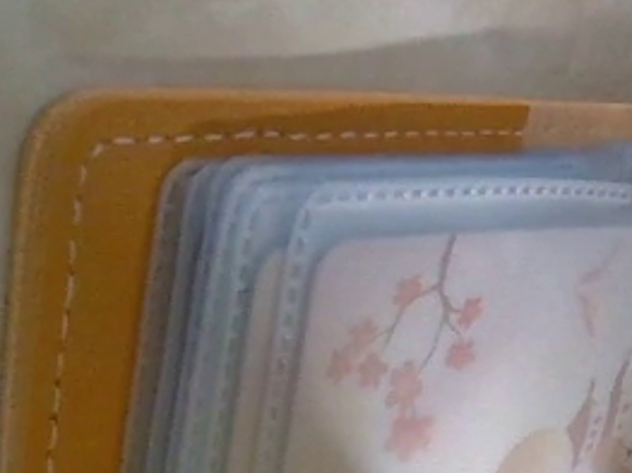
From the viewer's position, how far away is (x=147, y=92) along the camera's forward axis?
7.0 cm

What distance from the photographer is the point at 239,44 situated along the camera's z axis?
77mm

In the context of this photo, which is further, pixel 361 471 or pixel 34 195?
pixel 361 471

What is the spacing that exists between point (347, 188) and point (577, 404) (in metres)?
0.046

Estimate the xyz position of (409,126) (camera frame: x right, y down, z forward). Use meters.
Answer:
(0.009, -0.011, 0.091)

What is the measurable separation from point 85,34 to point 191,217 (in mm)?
16

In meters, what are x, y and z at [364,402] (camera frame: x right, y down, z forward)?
(0.004, 0.015, 0.087)

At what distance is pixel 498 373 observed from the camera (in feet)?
0.321

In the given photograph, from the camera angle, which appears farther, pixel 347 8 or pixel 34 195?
pixel 347 8

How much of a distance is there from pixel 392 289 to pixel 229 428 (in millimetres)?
19

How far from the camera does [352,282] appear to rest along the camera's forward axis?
0.081 metres

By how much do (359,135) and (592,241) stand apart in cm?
3.1

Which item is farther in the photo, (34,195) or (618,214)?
(618,214)

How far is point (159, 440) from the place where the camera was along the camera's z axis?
78mm

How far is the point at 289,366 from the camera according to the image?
80 millimetres

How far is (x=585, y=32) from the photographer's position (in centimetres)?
12.7

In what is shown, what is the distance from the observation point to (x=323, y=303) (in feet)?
0.260

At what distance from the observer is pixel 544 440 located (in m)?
0.106

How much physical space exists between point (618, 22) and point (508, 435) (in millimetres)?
66

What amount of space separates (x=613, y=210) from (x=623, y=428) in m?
0.028

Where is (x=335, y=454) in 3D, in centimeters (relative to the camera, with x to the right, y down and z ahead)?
(0.2, 2.0, 8.6)
